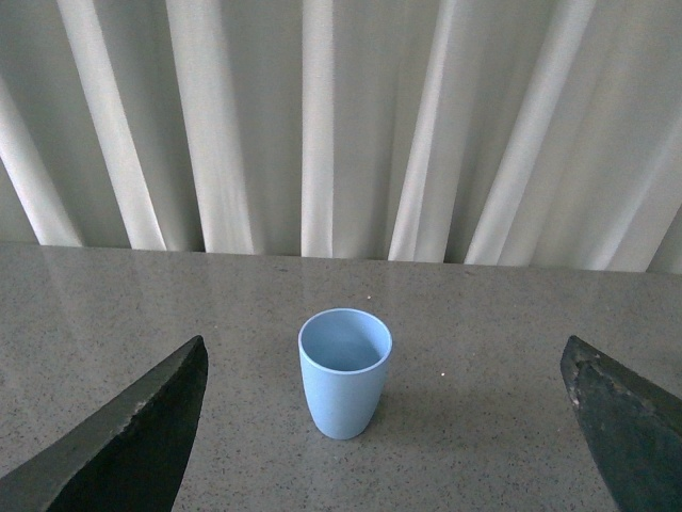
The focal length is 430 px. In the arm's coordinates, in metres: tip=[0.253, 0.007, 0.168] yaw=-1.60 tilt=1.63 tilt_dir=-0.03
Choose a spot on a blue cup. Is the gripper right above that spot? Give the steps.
Blue cup: pixel (343, 373)
Going straight down, the gripper lands: below the image
Error right in the image ≈ -0.002 m
Error up in the image ≈ 0.166 m
Image right, in the arm's axes = (cos(yaw), sin(yaw)) = (cos(-1.60), sin(-1.60)) = (-0.029, -1.000)
Image up, in the arm's axes = (-sin(yaw), cos(yaw)) = (1.000, -0.029)
Move = error right * image right + error up * image up = -0.002 * (-0.029, -1.000) + 0.166 * (1.000, -0.029) = (0.166, -0.003) m
New position = tip + move = (0.253, 0.007) + (0.166, -0.003) = (0.419, 0.004) m
Distance to move = sqrt(0.166^2 + (-0.003)^2) = 0.166 m
Lined up (within 0.02 m)? 0.166 >= 0.02, so no
